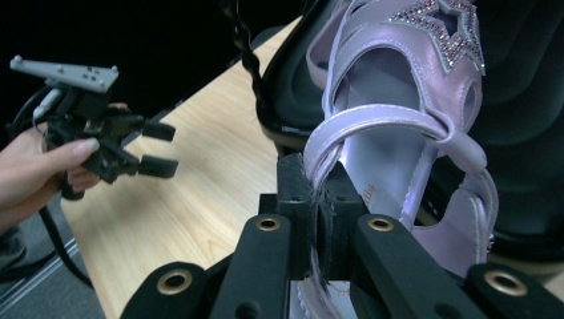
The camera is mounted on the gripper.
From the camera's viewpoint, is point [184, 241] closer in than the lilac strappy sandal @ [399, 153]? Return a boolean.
False
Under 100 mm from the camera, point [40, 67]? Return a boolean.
False
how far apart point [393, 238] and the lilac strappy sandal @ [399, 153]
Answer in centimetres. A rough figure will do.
5 cm
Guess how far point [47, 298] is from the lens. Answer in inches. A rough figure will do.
48 in
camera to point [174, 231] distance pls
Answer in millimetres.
348 mm
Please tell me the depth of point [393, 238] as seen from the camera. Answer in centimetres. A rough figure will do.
7 cm
